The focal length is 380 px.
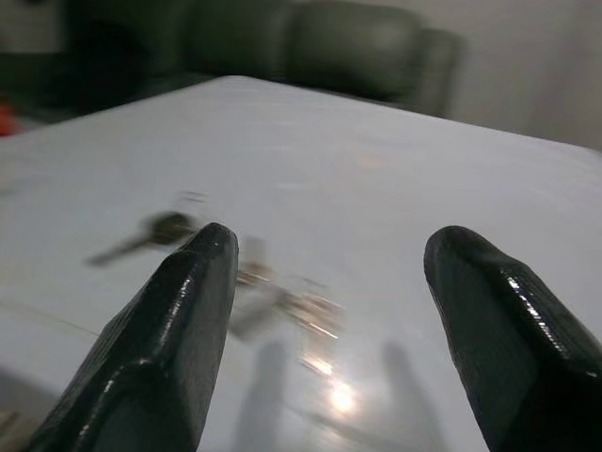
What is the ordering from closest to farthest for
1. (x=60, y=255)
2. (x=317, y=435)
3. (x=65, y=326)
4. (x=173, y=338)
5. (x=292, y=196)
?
(x=173, y=338), (x=317, y=435), (x=65, y=326), (x=60, y=255), (x=292, y=196)

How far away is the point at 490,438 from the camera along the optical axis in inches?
2.82

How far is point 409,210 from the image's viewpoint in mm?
393

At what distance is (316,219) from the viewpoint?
13.89 inches

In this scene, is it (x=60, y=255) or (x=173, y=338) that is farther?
(x=60, y=255)

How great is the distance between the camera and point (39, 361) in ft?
0.627

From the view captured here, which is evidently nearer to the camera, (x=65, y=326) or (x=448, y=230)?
(x=448, y=230)

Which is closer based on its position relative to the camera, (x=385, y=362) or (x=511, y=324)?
(x=511, y=324)

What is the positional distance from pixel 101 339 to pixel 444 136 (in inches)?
36.35

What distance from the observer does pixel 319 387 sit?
0.649ft

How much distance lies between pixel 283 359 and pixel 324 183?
0.818 feet

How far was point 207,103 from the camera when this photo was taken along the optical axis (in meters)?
0.838

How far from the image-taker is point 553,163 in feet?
2.698

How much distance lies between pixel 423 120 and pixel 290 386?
33.95 inches

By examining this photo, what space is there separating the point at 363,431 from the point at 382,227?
0.205m

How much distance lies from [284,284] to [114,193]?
19.0 cm

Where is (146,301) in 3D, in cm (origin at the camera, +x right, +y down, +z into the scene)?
(-2.6, 1.4, 6.5)

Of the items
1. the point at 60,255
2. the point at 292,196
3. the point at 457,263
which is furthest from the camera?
the point at 292,196

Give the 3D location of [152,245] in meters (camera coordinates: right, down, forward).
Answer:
(-0.109, 0.019, 0.284)

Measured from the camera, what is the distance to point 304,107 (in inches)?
35.31

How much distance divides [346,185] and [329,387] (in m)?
0.268

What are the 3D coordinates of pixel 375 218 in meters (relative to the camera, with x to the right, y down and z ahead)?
(0.073, -0.001, 0.370)

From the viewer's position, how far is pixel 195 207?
33.8cm
